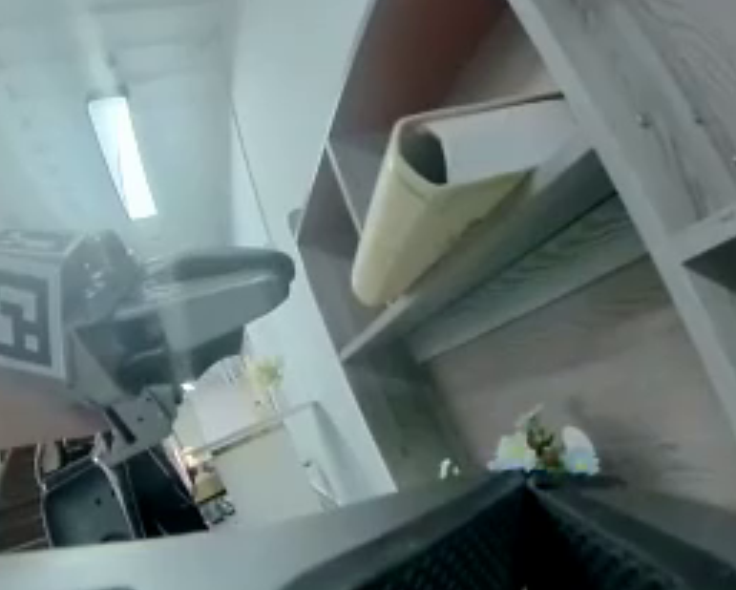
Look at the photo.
What's the distance to the book seen at <468, 184> from the camera position?
(a) 20 cm
(b) 12 cm

a

Farther one, pixel <654, 67> or pixel <316, 93>?
(a) pixel <316, 93>
(b) pixel <654, 67>

a

Measure the straight-line distance from pixel <347, 141> to the book seen at <468, 184>.
(a) 32 cm
(b) 16 cm
(c) 4 cm
(d) 8 cm

a

Work out how far pixel <482, 127> is from pixel <579, 264>.
(a) 32 cm
(b) 12 cm
(c) 19 cm

c

When you look at this picture and think about how far things are from the camera, which would you say is nearer, pixel <579, 264> or pixel <482, 127>?
(a) pixel <579, 264>
(b) pixel <482, 127>

b

